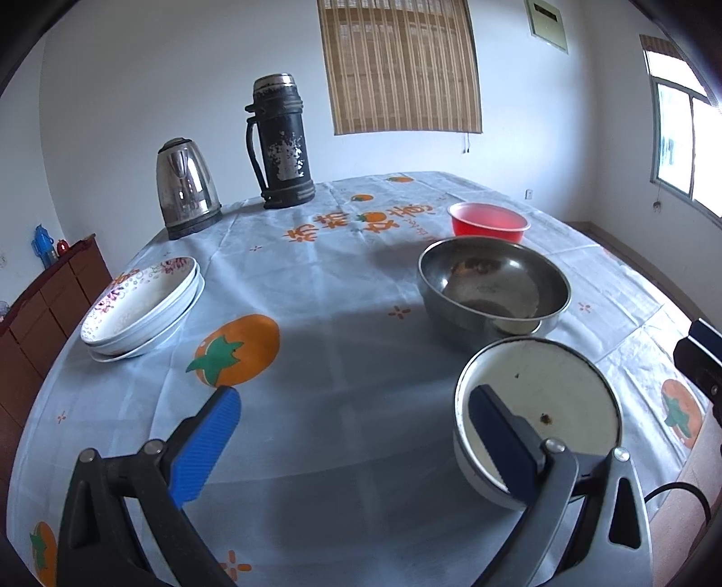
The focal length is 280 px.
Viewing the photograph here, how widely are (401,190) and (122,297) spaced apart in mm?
629

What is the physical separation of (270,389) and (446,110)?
2.232 m

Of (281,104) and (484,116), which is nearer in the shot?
(281,104)

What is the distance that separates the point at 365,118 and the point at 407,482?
2.042 metres

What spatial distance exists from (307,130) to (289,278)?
1.724m

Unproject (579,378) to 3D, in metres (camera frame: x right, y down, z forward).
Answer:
(0.141, 0.044, 0.125)

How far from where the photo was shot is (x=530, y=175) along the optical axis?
6.464ft

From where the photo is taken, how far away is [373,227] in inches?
17.30

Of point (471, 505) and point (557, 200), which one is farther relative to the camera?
point (557, 200)

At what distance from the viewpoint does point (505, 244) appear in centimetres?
22.6

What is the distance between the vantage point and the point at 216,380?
20.8 cm

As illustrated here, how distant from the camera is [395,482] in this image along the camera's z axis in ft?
0.445

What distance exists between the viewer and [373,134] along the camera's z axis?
1662 millimetres

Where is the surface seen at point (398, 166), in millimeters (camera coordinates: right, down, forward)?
(333, -1043, 1824)

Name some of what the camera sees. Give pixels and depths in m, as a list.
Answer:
- desk (343, 280): 0.313 m
- white enamel bowl (542, 407): 0.149 m
- steel bowl (492, 289): 0.214 m

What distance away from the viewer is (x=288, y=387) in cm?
19.9

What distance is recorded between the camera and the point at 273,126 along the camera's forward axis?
0.497 m

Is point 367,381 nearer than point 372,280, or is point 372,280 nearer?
point 367,381
